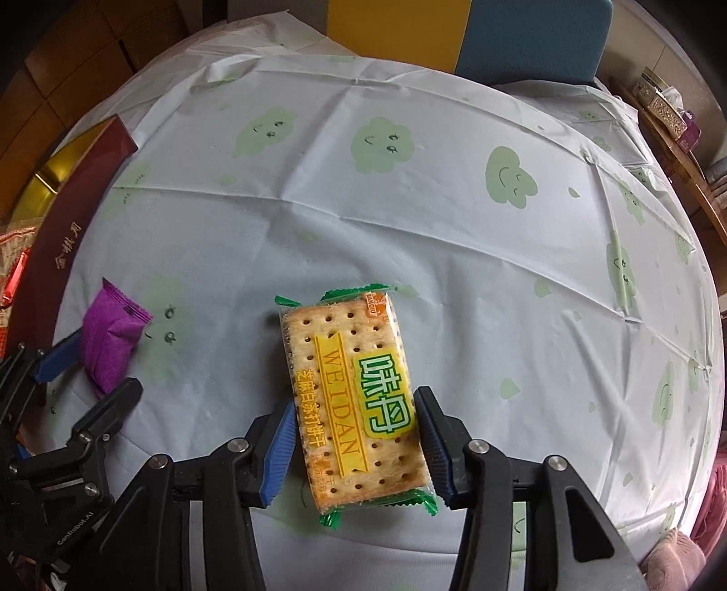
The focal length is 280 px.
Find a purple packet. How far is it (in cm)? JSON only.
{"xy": [125, 318], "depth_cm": 11.2}
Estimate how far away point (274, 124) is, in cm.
17.7
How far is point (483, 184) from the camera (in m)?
0.163
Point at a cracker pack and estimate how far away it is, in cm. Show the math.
Pixel: (344, 348)
Endpoints: (298, 417), (411, 394)
Size in the image = √((411 - 298)² + (417 - 394)²) = 115 px
Actual size ≈ 4.5 cm
Distance from the camera = focal length · actual size / size in the image = 280 · 4.5 / 115 = 11.0 cm
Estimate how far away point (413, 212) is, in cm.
15.5
